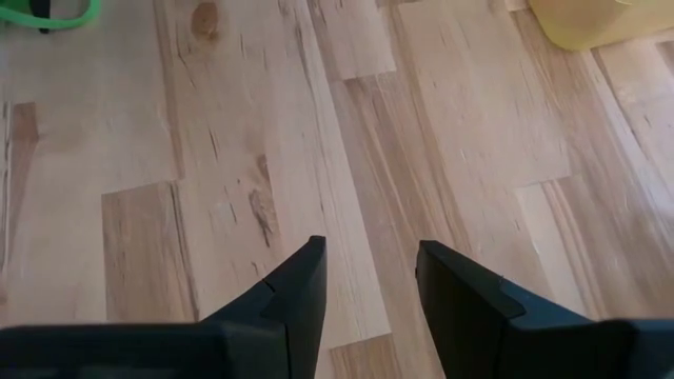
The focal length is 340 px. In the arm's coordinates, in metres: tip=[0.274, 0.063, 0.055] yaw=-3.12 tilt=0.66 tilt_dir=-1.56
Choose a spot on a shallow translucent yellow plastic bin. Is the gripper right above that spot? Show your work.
Shallow translucent yellow plastic bin: at (583, 24)
Where the gripper would land: (363, 269)
Error right in the picture: about 0.130 m
Error up in the picture: about 0.138 m
Picture right, in the arm's axes = (cos(yaw), sin(yaw)) = (cos(-3.12), sin(-3.12)) = (-1.000, -0.022)
Picture up, in the arm's axes = (-sin(yaw), cos(yaw)) = (0.022, -1.000)
Move = error right * picture right + error up * picture up = 0.130 * (-1.000, -0.022) + 0.138 * (0.022, -1.000) = (-0.127, -0.141) m
Target = tip + move = (0.274, 0.063) + (-0.127, -0.141) = (0.147, -0.078) m
Length of the move = sqrt((-0.127)^2 + (-0.141)^2) = 0.190 m
Lined up (within 0.02 m)? 0.190 >= 0.02, so no
